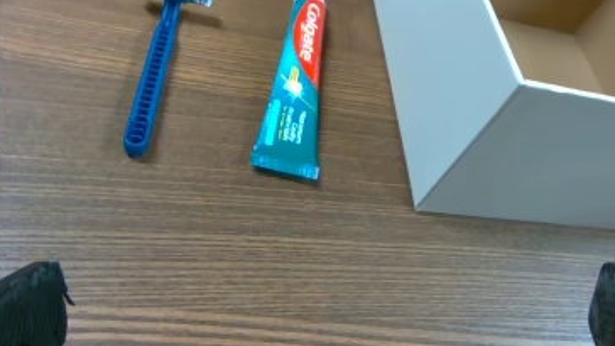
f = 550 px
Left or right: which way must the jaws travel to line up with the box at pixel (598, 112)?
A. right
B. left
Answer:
A.
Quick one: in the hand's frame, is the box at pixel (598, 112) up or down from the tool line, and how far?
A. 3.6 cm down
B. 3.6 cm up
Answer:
A.
